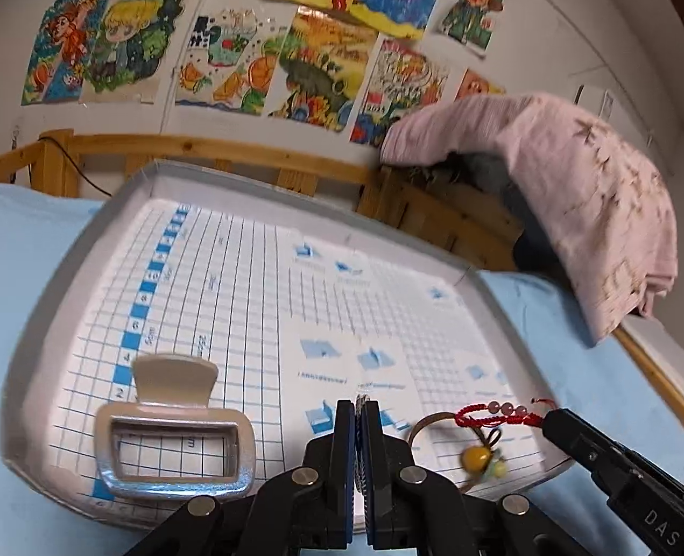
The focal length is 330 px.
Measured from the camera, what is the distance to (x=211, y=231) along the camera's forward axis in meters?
0.245

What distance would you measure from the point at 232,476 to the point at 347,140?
1.022 meters

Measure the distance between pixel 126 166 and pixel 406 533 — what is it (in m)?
1.025

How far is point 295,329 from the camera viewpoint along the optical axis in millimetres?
207

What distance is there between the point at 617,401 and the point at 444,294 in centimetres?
24.4

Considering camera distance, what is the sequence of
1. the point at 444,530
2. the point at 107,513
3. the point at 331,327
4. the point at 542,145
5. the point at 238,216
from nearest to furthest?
1. the point at 444,530
2. the point at 107,513
3. the point at 331,327
4. the point at 238,216
5. the point at 542,145

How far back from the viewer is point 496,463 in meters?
0.173

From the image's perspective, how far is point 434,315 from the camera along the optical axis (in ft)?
0.984

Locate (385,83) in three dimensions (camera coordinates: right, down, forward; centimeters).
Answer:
(12.6, -62.1, 91.5)

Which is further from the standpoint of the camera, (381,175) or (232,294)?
(381,175)

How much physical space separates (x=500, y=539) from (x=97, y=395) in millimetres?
166

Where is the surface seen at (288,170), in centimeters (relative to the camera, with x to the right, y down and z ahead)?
(-15.7, -31.7, 93.3)

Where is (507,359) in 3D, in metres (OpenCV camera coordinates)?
(0.161, 0.075, 0.288)

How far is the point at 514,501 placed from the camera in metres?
0.056

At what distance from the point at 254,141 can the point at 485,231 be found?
0.681m

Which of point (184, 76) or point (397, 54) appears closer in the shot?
point (184, 76)

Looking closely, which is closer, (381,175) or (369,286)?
(369,286)

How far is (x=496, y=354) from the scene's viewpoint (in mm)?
299

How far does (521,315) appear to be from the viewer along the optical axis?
1.168ft

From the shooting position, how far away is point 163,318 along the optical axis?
0.541 feet

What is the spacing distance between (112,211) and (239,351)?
0.131m

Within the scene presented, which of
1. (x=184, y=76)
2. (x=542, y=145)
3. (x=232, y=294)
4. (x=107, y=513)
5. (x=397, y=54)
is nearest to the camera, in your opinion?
(x=107, y=513)

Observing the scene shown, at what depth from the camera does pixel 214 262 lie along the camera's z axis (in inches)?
8.60
